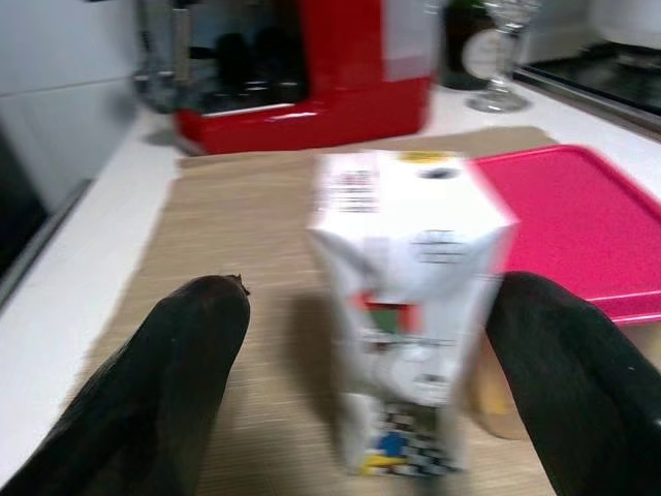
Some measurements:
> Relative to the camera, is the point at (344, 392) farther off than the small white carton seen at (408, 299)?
Yes
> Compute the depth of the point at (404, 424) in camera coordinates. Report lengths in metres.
Around 0.123 meters
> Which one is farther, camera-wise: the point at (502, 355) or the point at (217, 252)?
The point at (217, 252)
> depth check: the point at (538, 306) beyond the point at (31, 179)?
No
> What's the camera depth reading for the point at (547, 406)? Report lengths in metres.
Around 0.074 meters
